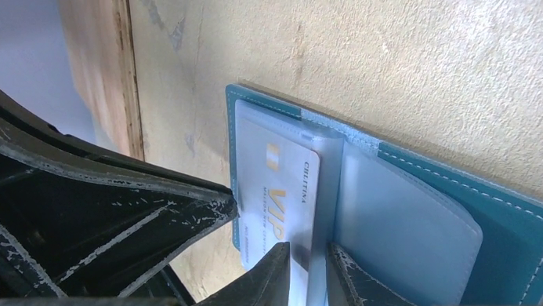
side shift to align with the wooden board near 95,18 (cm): left 19.0
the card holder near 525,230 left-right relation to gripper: right
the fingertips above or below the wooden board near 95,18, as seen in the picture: below
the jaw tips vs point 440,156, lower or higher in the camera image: lower
